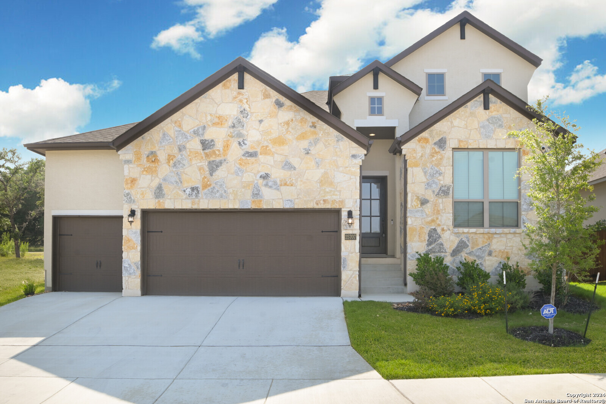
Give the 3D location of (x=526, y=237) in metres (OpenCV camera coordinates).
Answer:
(5.86, 0.94, 10.33)

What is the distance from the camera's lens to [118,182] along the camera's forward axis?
36.8 feet

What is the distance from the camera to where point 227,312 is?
8781mm

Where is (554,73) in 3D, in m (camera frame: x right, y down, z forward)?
(9.79, -4.99, 15.33)

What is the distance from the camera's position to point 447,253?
34.0ft

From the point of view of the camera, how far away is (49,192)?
11320 millimetres

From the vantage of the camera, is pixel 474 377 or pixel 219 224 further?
pixel 219 224

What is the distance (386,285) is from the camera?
35.4 feet

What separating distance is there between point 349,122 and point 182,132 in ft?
16.4

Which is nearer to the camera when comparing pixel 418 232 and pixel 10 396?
pixel 10 396

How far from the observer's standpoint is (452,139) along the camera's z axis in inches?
411

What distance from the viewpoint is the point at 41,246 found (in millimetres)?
33188

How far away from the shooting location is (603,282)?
12.2 m

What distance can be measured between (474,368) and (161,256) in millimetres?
7986

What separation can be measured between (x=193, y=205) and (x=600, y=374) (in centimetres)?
876

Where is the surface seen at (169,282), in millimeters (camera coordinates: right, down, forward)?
(-3567, 2144, 10492)

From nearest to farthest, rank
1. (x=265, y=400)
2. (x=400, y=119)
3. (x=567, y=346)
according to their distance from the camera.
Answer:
1. (x=265, y=400)
2. (x=567, y=346)
3. (x=400, y=119)

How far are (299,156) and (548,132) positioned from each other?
5.42 meters

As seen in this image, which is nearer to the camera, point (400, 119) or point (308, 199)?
point (308, 199)

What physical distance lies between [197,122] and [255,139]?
5.24ft

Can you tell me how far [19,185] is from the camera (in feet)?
76.8

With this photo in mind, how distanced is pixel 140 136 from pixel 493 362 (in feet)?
30.4

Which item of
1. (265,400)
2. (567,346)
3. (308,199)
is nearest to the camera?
(265,400)
